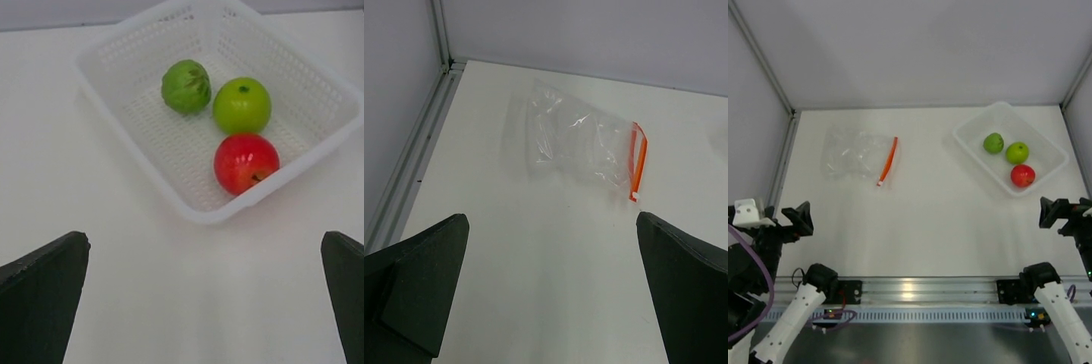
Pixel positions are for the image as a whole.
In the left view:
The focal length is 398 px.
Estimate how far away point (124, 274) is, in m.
0.479
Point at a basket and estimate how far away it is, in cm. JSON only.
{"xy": [314, 156], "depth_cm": 42.9}
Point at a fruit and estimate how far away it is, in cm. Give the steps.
Location: (241, 105)
Edge pixels: (213, 107), (271, 103)
Size in pixels = sqrt((271 - 213)**2 + (107 - 103)**2) = 58 px
Actual size ~ 7.8 cm
Depth = focal length * actual size / size in pixels = 398 * 7.8 / 58 = 53.5 cm
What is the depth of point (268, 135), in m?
0.574
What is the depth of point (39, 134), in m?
0.611
